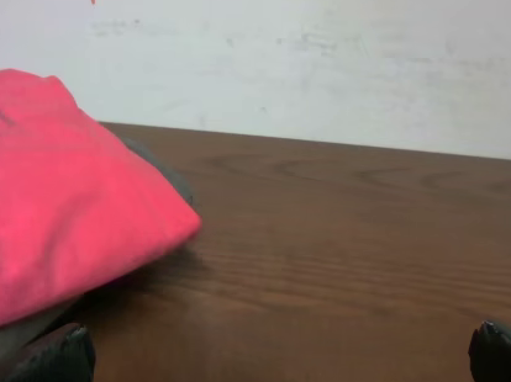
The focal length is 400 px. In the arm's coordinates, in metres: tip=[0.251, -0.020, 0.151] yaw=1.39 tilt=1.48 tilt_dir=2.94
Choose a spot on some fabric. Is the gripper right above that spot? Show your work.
Fabric: pixel (32, 211)
Spot straight below the gripper: below the picture
Gap right in the picture ≈ -0.125 m
Gap up in the picture ≈ 0.110 m
Picture right, in the arm's axes = (cos(yaw), sin(yaw)) = (cos(1.39), sin(1.39)) = (0.180, 0.984)
Picture up, in the arm's axes = (-sin(yaw), cos(yaw)) = (-0.984, 0.180)
Move = gap right × picture right + gap up × picture up = -0.125 × (0.180, 0.984) + 0.110 × (-0.984, 0.180) = (-0.131, -0.103) m
New position = tip + move = (0.251, -0.020) + (-0.131, -0.103) = (0.120, -0.123) m
Length of the move = √((-0.131)² + (-0.103)²) = 0.167 m
Lined up (within 0.02 m)? 0.167 ≥ 0.02, so no
